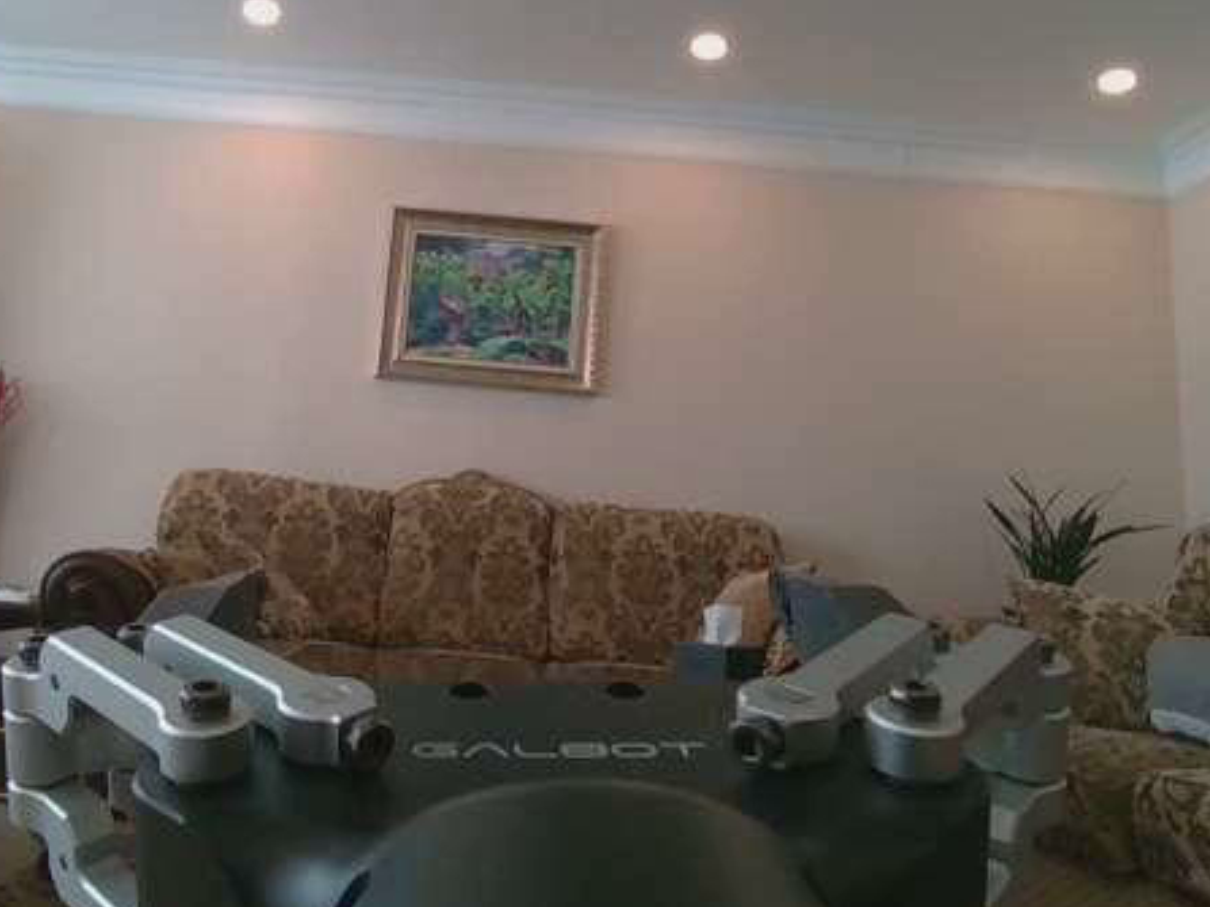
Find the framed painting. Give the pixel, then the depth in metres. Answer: column 488, row 299, 3.89m
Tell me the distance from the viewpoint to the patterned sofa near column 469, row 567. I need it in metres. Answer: 3.39m.
